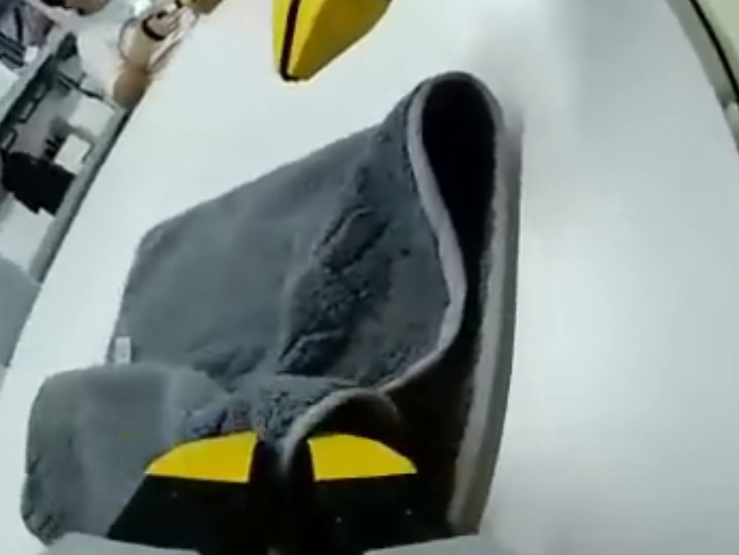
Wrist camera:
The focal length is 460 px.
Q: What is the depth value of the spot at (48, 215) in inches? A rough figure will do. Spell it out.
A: eighty-one inches
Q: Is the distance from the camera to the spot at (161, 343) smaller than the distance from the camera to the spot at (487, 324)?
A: no
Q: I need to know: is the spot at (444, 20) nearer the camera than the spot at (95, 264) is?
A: yes
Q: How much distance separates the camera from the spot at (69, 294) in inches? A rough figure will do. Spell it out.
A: twenty-four inches
